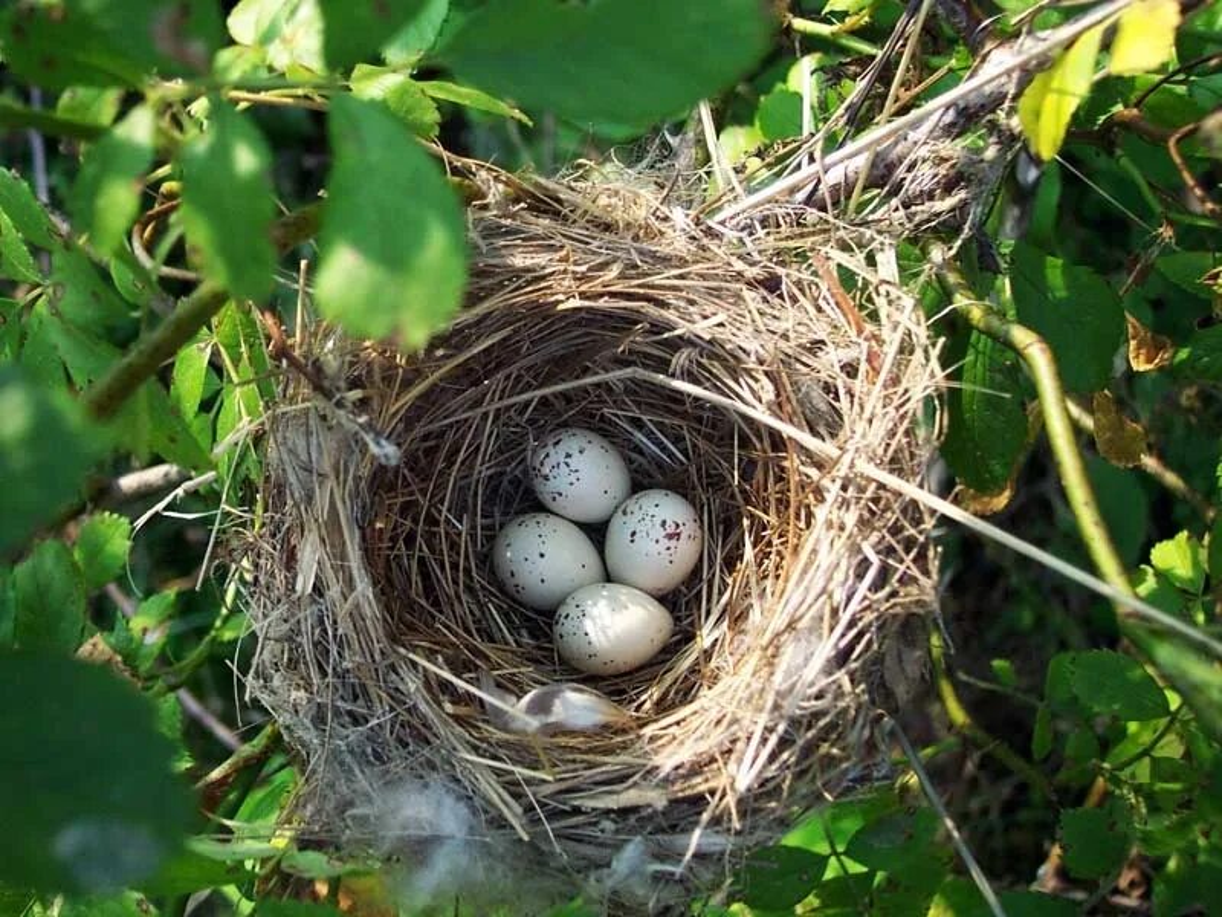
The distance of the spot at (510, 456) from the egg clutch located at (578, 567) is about two centimetres.
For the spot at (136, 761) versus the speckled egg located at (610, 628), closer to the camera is the spot at (136, 761).
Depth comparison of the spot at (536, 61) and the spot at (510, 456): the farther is the spot at (510, 456).
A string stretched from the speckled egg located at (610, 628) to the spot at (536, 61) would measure twelve centimetres.
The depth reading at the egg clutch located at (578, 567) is thirty-one centimetres.
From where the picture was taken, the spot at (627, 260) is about twenty-eight centimetres away.
